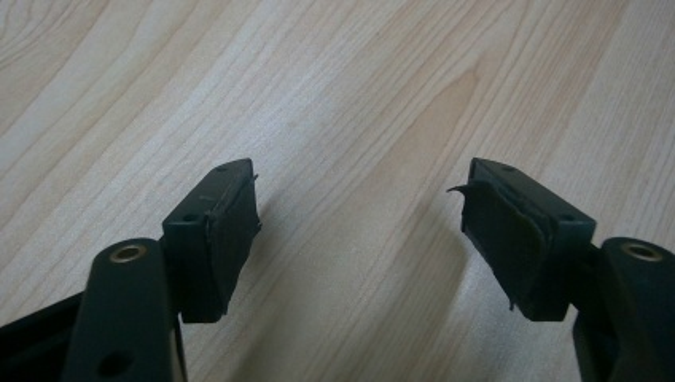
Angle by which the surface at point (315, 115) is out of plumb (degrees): 90
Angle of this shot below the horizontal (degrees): 69
